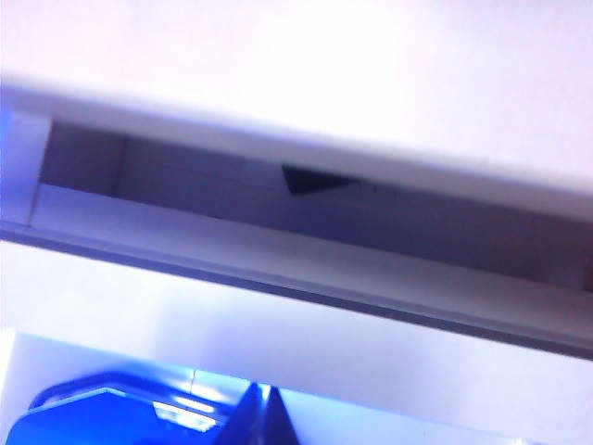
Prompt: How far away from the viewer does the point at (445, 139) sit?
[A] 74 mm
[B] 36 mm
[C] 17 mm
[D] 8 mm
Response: A

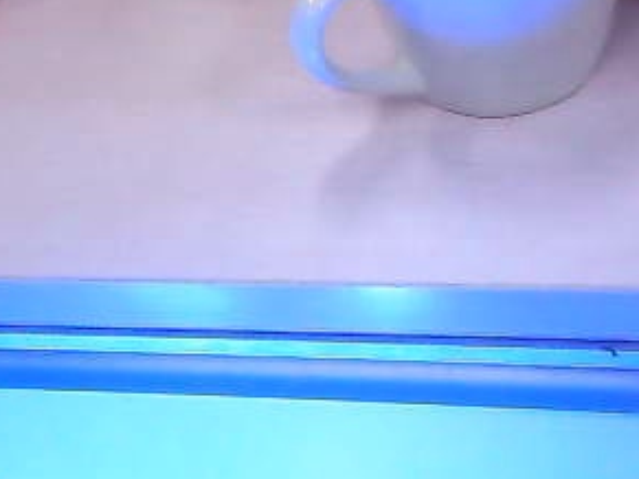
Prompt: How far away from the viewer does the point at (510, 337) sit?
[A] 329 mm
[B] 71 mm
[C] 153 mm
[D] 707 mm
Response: A

